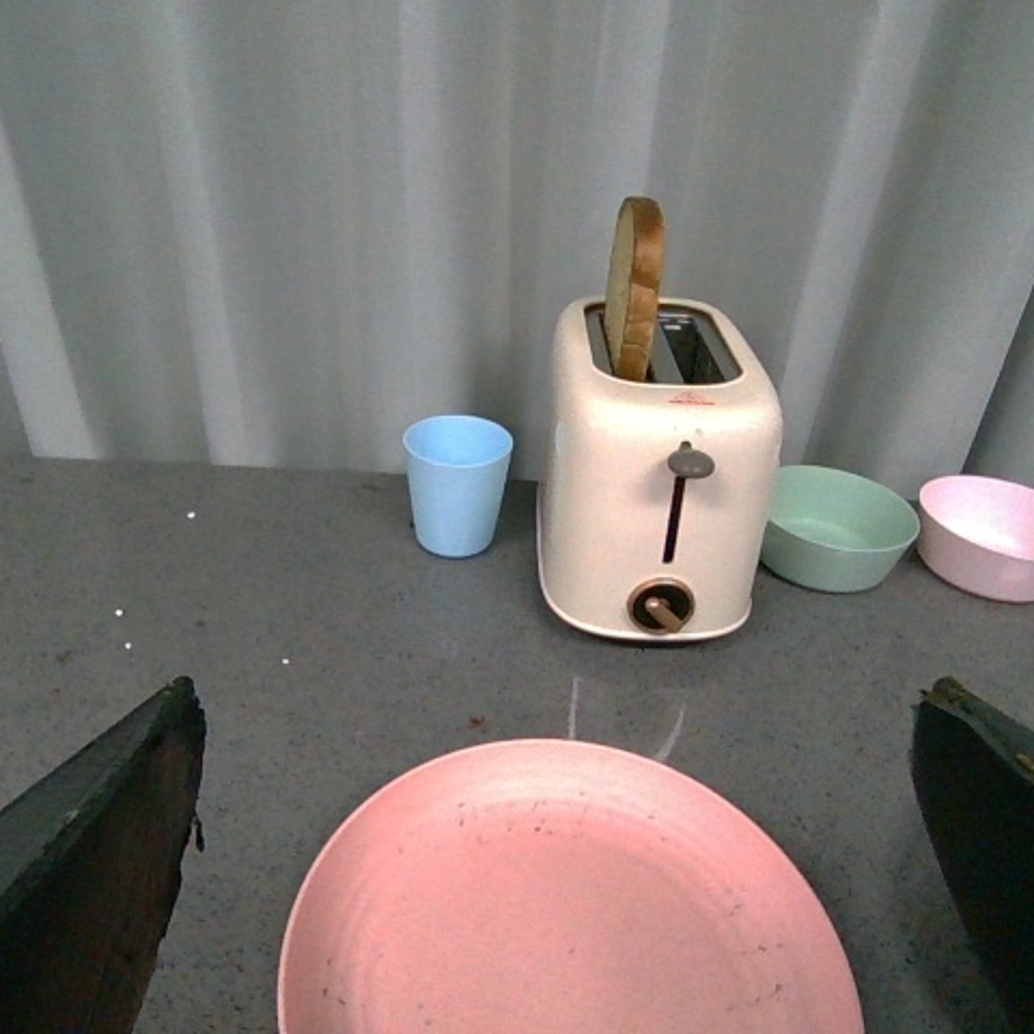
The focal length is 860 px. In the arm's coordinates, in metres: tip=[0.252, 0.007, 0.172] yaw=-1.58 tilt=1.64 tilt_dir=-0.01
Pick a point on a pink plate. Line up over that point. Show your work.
Pink plate: at (524, 884)
Going straight down, the gripper lands: below the picture
Offset right in the picture ~ 0.020 m
Offset up in the picture ~ 0.205 m
Picture right, in the arm's axes = (cos(yaw), sin(yaw)) = (cos(-1.58), sin(-1.58)) = (-0.009, -1.000)
Picture up, in the arm's axes = (-sin(yaw), cos(yaw)) = (1.000, -0.009)
Move = offset right * picture right + offset up * picture up = 0.020 * (-0.009, -1.000) + 0.205 * (1.000, -0.009) = (0.205, -0.022) m
New position = tip + move = (0.252, 0.007) + (0.205, -0.022) = (0.457, -0.015) m
Distance to move = sqrt(0.205**2 + (-0.022)**2) = 0.206 m
Lined up before moving (within 0.02 m)? 0.206 >= 0.02, so no
